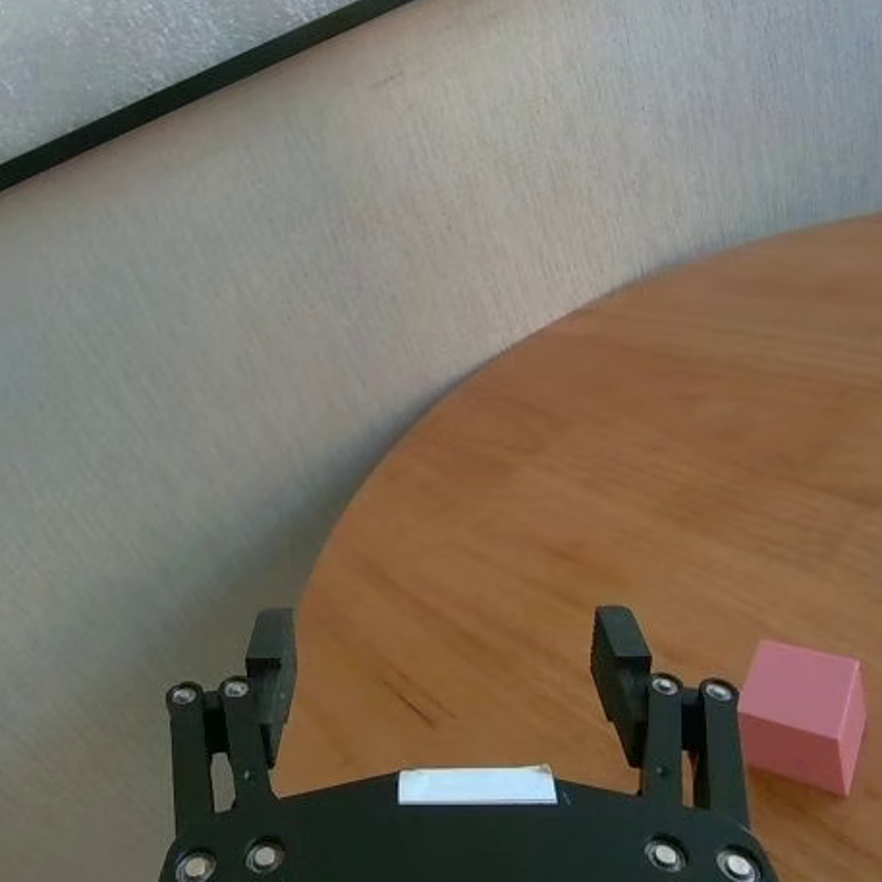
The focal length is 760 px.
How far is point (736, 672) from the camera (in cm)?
28.5
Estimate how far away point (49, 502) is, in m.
0.492
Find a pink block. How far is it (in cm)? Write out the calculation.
Position in the image: (801, 715)
Opposite edges: (788, 779), (816, 651)
Size in the image = √((816 − 788)² + (779 − 651)²) = 131 px
True size ≈ 4.3 cm
Depth = focal length × true size / size in the image = 760 × 4.3 / 131 = 24.9 cm
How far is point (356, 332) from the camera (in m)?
0.523
